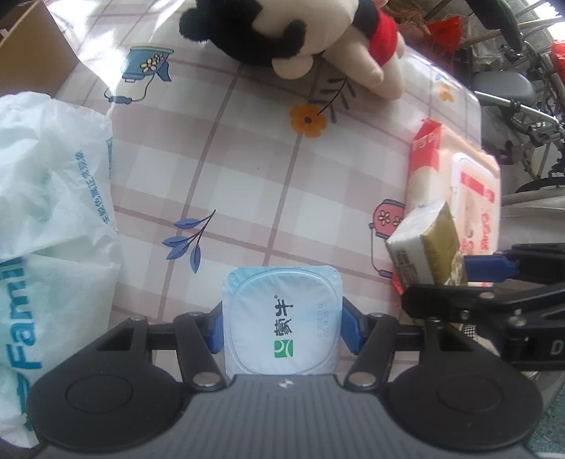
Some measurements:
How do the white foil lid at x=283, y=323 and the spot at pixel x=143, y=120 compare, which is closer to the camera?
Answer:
the white foil lid at x=283, y=323
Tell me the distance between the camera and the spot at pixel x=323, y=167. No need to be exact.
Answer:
23 cm
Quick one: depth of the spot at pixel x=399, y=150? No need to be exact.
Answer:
25 cm
